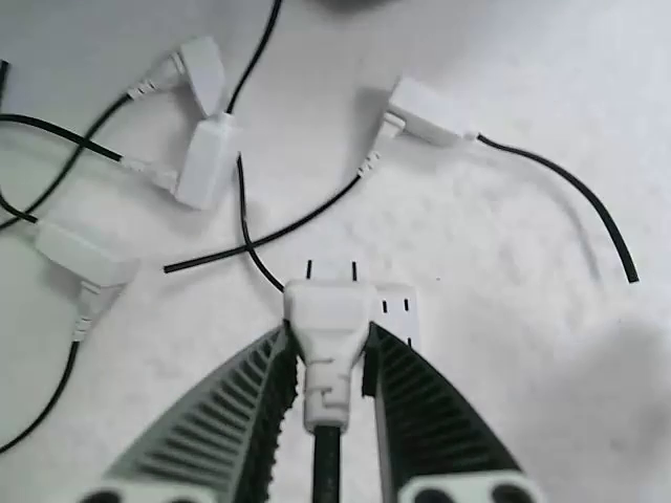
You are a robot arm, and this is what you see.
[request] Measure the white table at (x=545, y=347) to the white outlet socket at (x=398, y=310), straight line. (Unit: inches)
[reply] I get 3.4 in.
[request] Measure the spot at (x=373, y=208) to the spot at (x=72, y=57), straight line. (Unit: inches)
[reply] I get 7.3 in.
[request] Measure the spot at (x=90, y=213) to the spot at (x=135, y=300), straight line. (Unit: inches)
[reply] I get 2.1 in.
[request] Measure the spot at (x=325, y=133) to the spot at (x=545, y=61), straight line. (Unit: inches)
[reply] I get 5.1 in.
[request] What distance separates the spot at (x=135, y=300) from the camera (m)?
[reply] It's about 0.267 m away.
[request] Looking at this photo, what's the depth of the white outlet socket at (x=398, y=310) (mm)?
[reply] The white outlet socket at (x=398, y=310) sits about 269 mm away.
